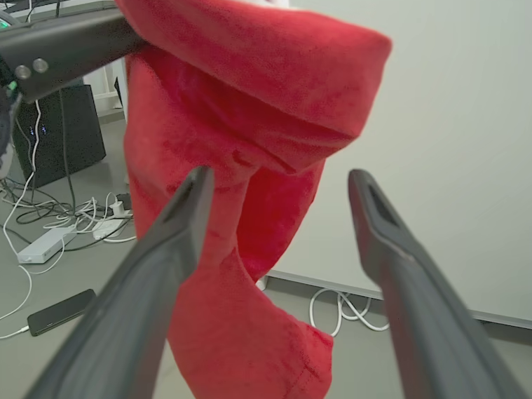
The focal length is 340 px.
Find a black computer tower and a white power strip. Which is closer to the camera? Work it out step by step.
Black computer tower: at (83, 134), depth: about 206.0 cm
White power strip: at (44, 245), depth: about 114.9 cm
Comparison: 114.9 < 206.0
Closer to the camera: white power strip
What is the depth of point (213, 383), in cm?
18.6
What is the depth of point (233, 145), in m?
0.121
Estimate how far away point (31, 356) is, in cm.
75.1
